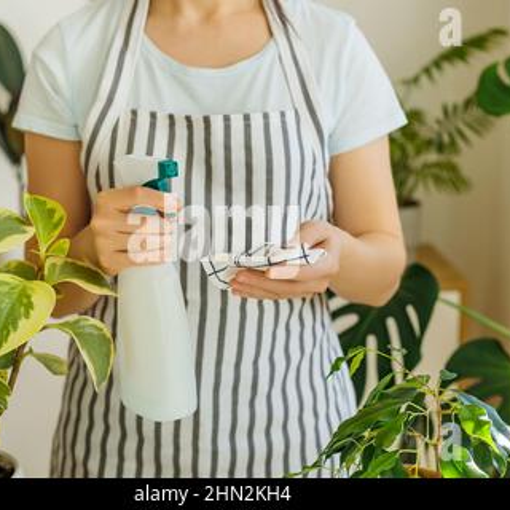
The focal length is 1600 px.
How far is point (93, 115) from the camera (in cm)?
185.3
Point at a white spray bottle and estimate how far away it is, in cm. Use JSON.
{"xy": [153, 321], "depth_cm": 173.0}
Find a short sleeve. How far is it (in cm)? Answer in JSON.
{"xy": [360, 96], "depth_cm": 186.4}
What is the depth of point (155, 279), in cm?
173.0
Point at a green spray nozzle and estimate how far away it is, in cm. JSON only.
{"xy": [160, 184], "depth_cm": 169.6}
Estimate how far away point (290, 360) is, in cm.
193.7
